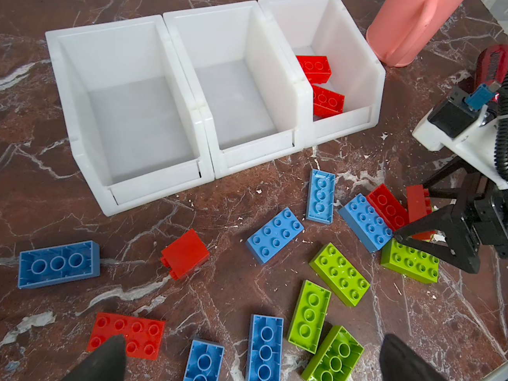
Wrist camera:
Operator: In a mirrored copy of this image, which would be further left, the red lego at 184,255 or the blue lego at 62,263?
1) the blue lego
2) the red lego
Robot: 2)
Operator: Suppose a hand passes sideways just in front of the lens, blocking the red lego at 184,255 later than the blue lego at 62,263. From which side, left or right, did it enter?
1) left
2) right
Robot: 1)
